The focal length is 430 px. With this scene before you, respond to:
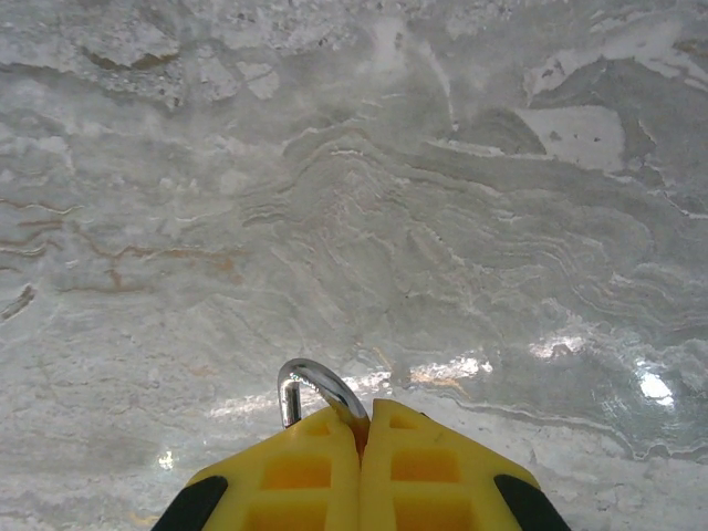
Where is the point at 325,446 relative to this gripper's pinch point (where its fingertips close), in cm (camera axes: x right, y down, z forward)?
(-0.6, -0.5, -2.0)

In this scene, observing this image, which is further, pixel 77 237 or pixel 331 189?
pixel 77 237

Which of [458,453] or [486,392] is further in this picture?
[486,392]

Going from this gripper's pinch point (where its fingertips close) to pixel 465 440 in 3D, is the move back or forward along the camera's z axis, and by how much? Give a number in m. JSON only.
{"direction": "back", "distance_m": 0.019}

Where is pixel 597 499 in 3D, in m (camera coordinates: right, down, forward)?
(0.093, 0.089, 0.163)

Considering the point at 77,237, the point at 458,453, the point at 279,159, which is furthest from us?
the point at 77,237

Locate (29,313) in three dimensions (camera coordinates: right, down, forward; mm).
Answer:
(-147, 21, 192)

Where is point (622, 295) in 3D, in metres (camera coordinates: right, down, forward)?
(0.092, 0.010, 0.147)

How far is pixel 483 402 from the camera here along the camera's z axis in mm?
164

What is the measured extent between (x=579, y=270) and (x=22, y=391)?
0.25m

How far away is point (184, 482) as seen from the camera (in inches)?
7.71

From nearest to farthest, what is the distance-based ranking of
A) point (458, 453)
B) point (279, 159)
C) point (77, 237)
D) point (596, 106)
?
point (458, 453)
point (596, 106)
point (279, 159)
point (77, 237)

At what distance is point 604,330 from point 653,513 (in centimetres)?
7.5

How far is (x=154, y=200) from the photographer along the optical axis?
17.1 cm

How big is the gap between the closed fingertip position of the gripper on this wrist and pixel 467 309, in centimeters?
7.8

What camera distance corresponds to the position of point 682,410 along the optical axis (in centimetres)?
15.2

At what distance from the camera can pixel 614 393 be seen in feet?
0.51

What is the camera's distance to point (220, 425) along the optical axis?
0.19m

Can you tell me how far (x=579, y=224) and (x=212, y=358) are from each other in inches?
5.88

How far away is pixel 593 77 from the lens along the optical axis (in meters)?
0.14

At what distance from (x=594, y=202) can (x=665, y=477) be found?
105 millimetres

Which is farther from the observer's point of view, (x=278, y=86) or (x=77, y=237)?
(x=77, y=237)

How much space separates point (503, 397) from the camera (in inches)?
6.37

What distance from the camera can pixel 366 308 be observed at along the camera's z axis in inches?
6.47

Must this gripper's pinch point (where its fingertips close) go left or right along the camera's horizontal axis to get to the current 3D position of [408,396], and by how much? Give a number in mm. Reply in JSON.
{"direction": "right", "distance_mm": 20}

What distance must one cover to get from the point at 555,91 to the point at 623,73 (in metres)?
0.02

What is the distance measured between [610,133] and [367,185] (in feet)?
0.27
